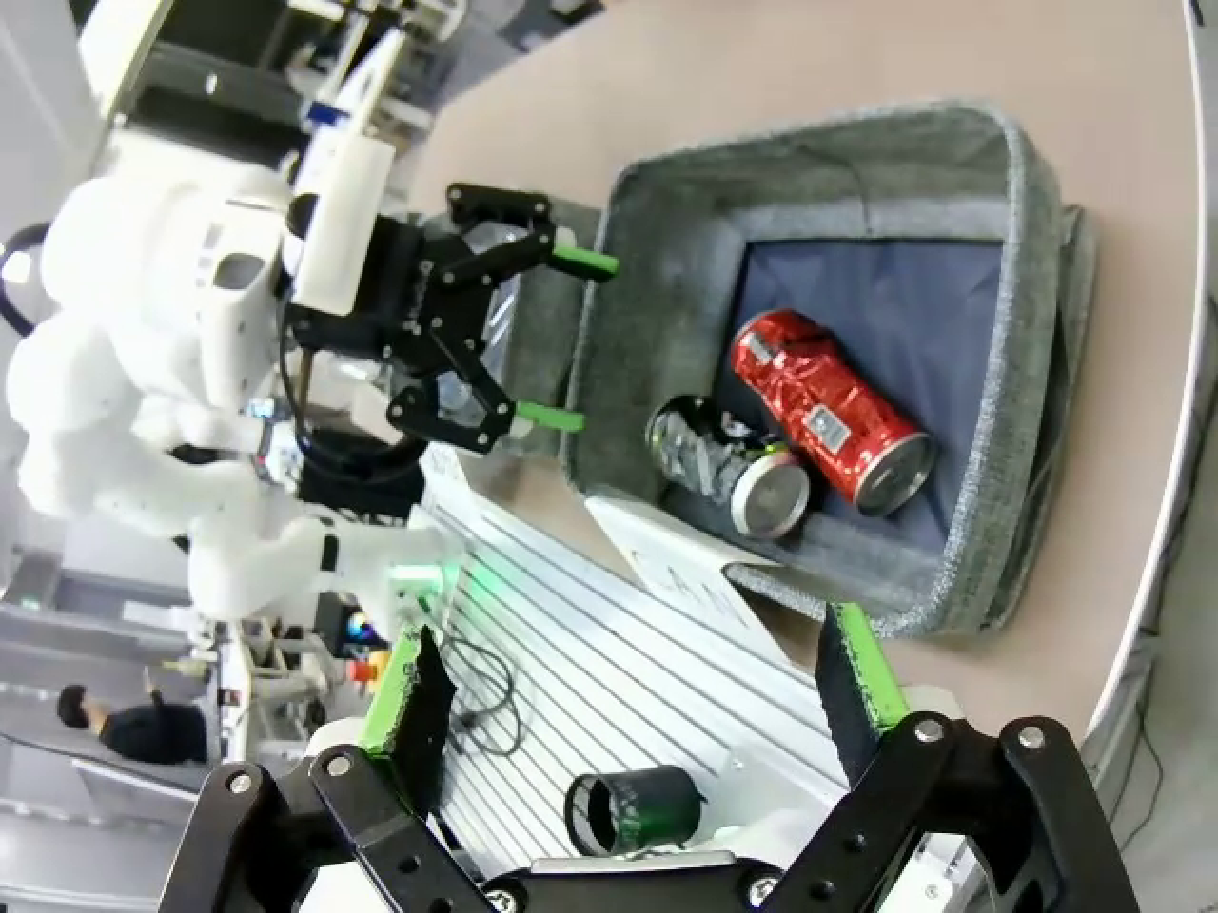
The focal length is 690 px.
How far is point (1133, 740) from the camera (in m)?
0.840
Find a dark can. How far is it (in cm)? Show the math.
Position in the image: (733, 465)
Endpoints: (704, 496), (753, 431)
Size in pixels = √((753 - 704)² + (496 - 431)²) = 81 px
Actual size ≈ 4.8 cm
Depth = focal length × actual size / size in pixels = 690 × 4.8 / 81 = 40.9 cm
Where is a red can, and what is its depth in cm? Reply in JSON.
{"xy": [872, 455], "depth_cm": 30.6}
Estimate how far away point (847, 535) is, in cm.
35.5
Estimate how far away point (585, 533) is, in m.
0.569
